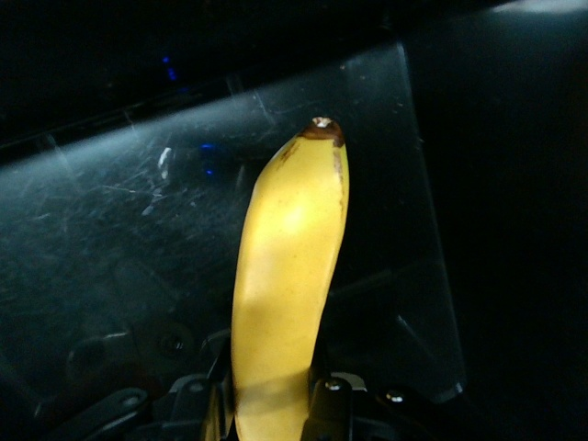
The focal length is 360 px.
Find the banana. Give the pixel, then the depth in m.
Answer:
(288, 265), 0.121 m

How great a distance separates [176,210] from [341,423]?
11.2cm

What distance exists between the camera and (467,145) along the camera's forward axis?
0.513 feet

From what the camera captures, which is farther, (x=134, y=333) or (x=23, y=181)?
(x=134, y=333)

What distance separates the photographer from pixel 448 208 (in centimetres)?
18.0

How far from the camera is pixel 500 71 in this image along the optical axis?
132 mm

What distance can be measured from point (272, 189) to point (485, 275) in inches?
4.80

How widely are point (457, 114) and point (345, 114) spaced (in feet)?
0.159

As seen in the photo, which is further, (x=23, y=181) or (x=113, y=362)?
(x=113, y=362)

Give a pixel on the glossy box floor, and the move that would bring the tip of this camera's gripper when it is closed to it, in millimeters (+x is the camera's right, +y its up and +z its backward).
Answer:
[110, 239], offset (-73, 56, 6)

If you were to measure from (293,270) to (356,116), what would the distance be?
0.085 metres

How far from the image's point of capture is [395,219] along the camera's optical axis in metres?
0.185

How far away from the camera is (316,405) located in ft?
0.344

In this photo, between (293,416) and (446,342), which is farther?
(446,342)

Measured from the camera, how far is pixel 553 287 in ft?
0.476

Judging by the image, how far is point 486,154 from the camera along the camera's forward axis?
15.0 cm

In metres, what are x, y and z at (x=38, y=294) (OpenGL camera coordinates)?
(-0.116, -0.031, -0.159)

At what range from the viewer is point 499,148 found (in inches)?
5.65

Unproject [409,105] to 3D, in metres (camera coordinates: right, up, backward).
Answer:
(0.054, 0.057, -0.171)
